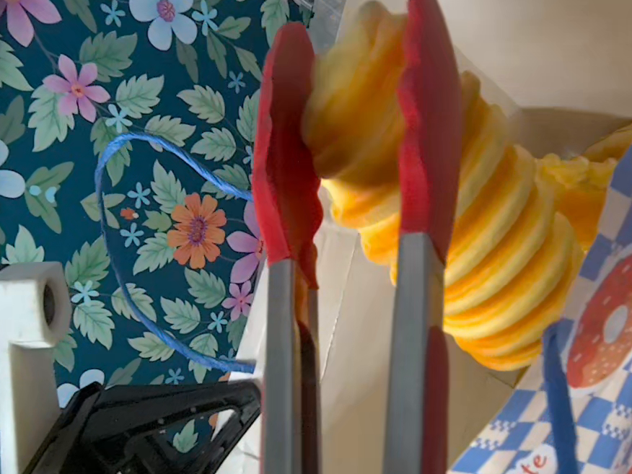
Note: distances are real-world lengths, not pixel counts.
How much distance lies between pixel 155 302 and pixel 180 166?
188mm

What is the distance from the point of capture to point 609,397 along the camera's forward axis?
163 mm

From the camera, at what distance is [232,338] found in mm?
801

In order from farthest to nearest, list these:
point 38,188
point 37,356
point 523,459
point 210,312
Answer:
1. point 210,312
2. point 38,188
3. point 37,356
4. point 523,459

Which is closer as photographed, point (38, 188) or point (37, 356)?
point (37, 356)

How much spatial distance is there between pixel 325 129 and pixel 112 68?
0.603m

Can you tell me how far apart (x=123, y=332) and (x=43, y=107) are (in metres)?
0.285

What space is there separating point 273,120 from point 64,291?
0.150 meters

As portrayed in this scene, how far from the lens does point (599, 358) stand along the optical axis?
15.3 centimetres

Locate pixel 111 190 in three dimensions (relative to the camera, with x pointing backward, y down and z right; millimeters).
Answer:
(-667, -53, -266)

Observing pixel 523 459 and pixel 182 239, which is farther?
pixel 182 239

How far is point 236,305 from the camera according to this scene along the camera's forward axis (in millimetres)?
796

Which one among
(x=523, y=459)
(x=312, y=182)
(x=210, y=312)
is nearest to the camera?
(x=312, y=182)

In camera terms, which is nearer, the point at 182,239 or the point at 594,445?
the point at 594,445

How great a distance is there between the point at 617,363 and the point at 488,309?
5.7 centimetres

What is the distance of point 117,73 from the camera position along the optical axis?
25.90 inches

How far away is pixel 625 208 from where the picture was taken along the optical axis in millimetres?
135

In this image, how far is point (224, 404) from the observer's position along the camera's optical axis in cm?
23.5

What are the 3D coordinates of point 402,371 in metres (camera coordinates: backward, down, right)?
(-0.088, 0.024, 0.016)

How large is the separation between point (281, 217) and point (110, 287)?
625 millimetres

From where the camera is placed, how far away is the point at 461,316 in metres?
0.150

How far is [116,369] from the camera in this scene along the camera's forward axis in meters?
0.697

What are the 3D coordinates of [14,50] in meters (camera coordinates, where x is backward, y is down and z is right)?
(-0.590, -0.191, -0.334)
